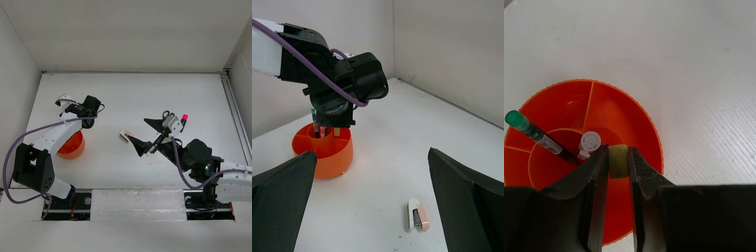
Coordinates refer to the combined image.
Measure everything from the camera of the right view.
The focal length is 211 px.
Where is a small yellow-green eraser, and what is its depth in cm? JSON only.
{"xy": [618, 164], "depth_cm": 14.1}
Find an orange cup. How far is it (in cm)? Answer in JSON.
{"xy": [631, 109], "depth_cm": 18.9}
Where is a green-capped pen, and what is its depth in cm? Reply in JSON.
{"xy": [519, 119], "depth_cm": 11.9}
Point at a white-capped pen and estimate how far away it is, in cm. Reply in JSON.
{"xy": [590, 141], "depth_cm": 14.4}
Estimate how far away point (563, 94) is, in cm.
20.1
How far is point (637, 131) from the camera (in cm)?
20.0
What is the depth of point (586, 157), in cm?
16.4
